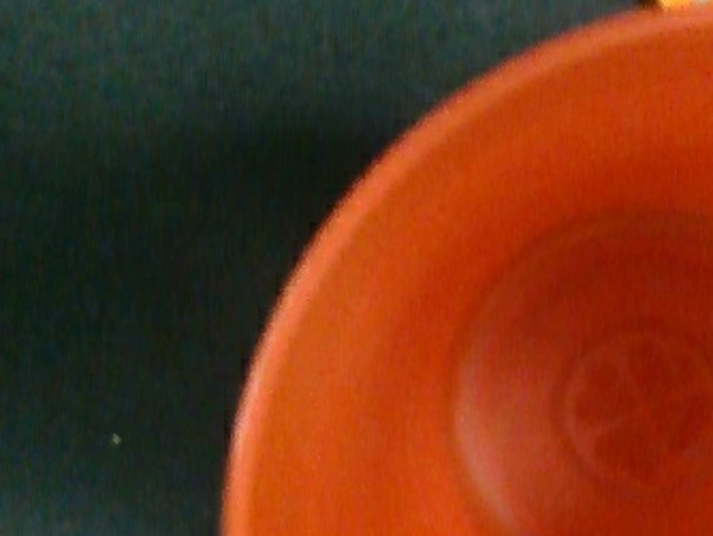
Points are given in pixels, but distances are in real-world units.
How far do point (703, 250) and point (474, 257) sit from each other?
0.04 meters

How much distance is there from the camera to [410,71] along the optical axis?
0.571 ft

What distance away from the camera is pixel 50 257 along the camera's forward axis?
0.18 metres

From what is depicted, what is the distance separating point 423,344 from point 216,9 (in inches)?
2.28

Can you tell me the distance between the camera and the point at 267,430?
0.307 ft

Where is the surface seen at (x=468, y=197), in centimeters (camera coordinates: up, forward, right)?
(0.6, 11.5, 1.0)

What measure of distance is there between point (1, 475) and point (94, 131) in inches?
1.88

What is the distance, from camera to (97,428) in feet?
0.59

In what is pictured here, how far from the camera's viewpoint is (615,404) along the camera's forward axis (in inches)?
6.66

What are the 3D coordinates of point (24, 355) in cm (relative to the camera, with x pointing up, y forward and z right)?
(-1.2, 18.0, -4.4)

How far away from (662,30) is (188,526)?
112 mm

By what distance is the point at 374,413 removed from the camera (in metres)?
0.13

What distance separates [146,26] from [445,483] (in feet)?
0.24

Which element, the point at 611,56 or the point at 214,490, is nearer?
the point at 611,56

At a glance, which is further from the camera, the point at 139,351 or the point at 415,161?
the point at 139,351

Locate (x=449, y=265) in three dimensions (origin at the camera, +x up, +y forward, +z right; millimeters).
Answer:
(0, 140, 10)

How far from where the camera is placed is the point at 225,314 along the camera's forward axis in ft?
0.58

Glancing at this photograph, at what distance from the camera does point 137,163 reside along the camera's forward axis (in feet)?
0.58

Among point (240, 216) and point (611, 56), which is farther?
point (240, 216)

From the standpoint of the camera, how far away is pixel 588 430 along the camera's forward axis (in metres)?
0.17

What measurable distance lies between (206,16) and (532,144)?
0.08 m
